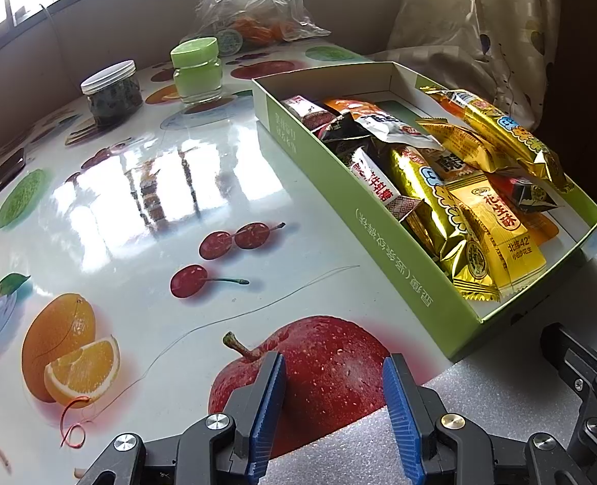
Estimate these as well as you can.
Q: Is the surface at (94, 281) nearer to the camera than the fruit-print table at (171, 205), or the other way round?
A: The surface at (94, 281)
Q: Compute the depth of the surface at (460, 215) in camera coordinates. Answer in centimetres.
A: 14.3 centimeters
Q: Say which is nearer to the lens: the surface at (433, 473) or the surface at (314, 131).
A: The surface at (433, 473)
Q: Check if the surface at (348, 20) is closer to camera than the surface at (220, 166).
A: Nope
